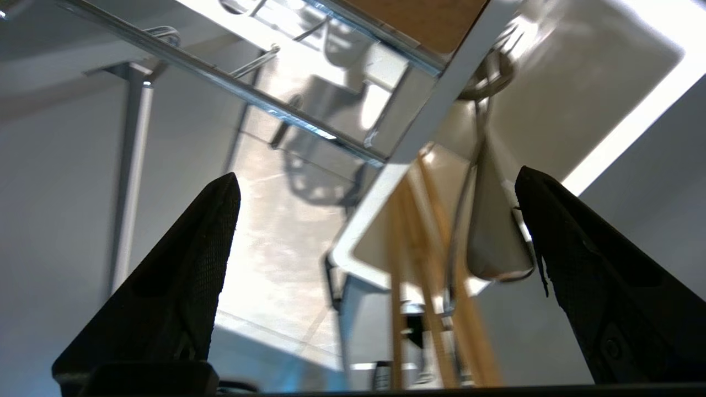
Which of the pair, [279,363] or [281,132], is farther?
[279,363]

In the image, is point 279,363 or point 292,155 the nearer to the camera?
point 292,155

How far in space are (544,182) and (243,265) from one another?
3.255ft

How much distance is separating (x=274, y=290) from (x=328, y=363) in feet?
1.197

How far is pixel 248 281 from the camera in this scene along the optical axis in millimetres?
1039

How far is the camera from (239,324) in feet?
3.764

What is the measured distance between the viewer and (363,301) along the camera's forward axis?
67.7 cm

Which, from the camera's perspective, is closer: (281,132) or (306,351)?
(281,132)

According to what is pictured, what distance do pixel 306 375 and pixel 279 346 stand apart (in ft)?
0.569

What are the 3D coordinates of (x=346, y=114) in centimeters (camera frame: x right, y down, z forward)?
(-1.0, -18.9, 76.7)

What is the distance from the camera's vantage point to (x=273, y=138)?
793mm

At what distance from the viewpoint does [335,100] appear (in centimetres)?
75.1

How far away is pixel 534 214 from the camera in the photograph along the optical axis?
4.26 inches

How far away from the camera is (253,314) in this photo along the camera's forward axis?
43.86 inches

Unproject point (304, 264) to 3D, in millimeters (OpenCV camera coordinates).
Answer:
(-130, 169, 986)

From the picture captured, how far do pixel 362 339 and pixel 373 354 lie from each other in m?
0.049

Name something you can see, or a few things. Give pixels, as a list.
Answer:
- chopsticks [411, 231]

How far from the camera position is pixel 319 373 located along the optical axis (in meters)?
1.251
